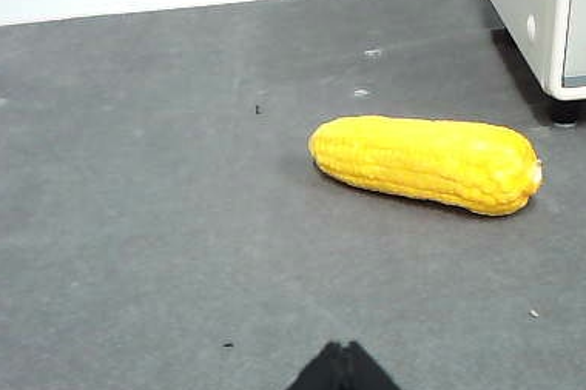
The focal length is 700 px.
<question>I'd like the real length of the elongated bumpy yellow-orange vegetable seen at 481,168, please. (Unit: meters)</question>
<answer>0.132 m</answer>
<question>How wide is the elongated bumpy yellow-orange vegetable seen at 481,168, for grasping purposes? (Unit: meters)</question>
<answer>0.041 m</answer>
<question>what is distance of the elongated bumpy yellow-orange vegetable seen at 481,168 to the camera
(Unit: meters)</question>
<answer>0.343 m</answer>
